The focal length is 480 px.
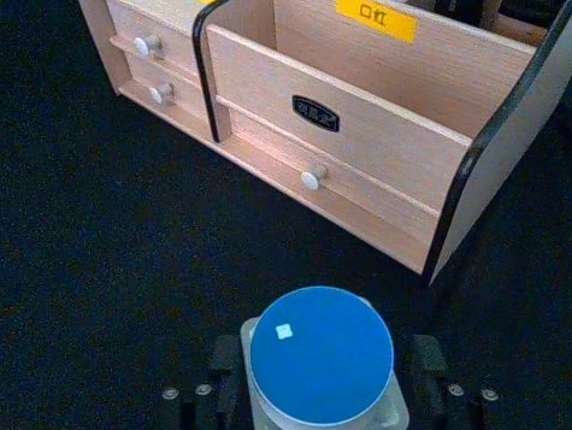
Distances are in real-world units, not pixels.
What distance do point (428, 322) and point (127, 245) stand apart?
17.4cm

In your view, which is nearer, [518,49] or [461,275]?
[518,49]

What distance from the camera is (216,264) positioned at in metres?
0.269

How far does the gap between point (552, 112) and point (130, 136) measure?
29.9 cm

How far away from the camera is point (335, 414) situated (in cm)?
14.0

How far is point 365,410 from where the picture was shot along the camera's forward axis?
139 millimetres

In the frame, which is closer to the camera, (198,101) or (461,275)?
(461,275)

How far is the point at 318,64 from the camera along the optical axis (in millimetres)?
297

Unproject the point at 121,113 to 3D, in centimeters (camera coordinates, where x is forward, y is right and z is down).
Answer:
(35.8, -12.4, -7.6)

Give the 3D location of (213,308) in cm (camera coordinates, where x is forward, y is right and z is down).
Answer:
(25.1, -3.8, 4.9)

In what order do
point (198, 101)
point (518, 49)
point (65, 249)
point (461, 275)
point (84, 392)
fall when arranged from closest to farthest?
point (518, 49), point (84, 392), point (461, 275), point (65, 249), point (198, 101)

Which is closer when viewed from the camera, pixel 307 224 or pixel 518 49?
pixel 518 49

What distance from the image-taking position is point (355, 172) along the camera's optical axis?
249 millimetres

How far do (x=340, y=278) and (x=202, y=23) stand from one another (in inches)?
6.21

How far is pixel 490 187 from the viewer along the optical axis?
9.85 inches

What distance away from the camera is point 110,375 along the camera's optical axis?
0.764 feet

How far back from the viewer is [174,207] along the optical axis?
29.7cm

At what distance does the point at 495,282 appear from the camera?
250mm

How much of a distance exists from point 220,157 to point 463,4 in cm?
17.4

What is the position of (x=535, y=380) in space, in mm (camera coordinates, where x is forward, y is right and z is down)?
(217, 116, 77)

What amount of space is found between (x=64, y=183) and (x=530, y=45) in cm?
28.6

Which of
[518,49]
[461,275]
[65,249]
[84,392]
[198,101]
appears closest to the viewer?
[518,49]

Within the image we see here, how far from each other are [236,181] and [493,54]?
0.167m
